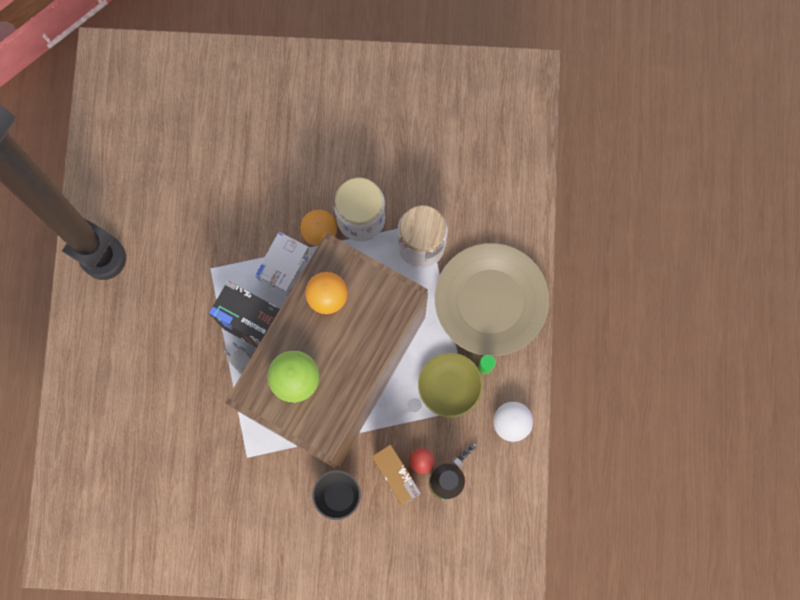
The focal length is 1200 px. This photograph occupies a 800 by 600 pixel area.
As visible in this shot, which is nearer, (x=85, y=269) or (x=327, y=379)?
(x=327, y=379)

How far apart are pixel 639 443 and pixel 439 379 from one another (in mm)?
909

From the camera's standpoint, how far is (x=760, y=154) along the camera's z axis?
9.616 ft

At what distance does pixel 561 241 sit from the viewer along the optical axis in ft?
9.49

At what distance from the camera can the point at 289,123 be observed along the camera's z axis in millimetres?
2156

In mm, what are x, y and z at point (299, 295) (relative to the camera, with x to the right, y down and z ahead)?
(-156, -7, 1858)

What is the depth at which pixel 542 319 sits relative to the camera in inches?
81.46

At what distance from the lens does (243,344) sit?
6.838 ft

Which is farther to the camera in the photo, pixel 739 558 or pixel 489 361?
pixel 739 558

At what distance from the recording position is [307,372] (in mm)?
1771

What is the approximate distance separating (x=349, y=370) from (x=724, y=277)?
135.8cm

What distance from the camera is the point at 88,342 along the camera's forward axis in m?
2.08

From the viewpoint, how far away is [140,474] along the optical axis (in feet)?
6.71

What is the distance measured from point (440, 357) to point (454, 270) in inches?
6.16

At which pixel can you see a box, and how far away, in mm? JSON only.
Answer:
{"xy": [396, 475], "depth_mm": 1876}

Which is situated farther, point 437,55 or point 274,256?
point 437,55

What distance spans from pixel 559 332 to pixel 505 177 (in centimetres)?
79.8

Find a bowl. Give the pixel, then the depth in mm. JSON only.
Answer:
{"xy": [450, 385], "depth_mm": 2067}

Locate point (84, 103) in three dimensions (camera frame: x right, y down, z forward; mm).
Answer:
(-571, -355, 2163)
